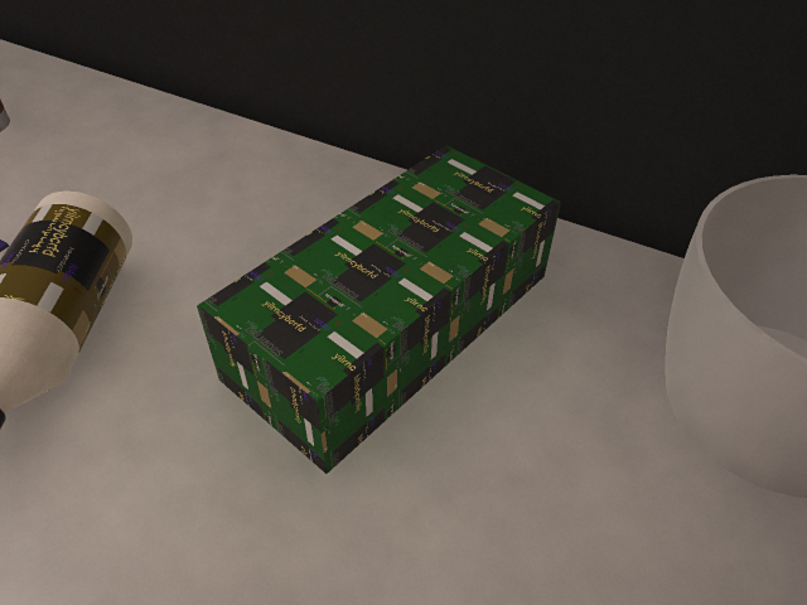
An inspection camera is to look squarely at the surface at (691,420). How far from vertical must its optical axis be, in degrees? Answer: 75
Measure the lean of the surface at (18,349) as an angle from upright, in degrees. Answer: 40
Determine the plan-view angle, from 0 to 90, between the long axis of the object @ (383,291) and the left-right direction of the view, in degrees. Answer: 48
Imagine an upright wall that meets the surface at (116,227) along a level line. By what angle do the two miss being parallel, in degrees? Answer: 21
